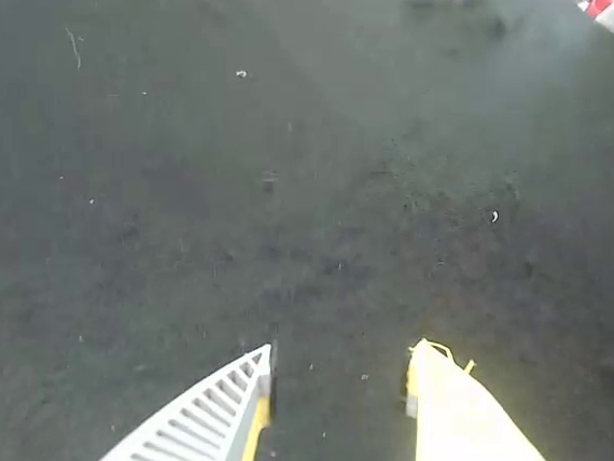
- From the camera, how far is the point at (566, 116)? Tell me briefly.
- 330 millimeters, roughly.
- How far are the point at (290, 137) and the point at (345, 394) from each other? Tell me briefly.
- About 147 millimeters, straight-line.
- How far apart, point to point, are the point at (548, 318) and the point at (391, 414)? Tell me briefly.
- About 99 millimeters, straight-line.
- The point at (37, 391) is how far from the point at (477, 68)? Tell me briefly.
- ~322 millimeters
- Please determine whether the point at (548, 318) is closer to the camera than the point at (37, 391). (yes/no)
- No
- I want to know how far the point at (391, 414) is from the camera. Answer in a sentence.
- It's about 216 millimeters away.
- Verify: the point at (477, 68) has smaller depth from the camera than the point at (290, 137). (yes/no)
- No
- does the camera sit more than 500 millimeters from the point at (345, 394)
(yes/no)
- No
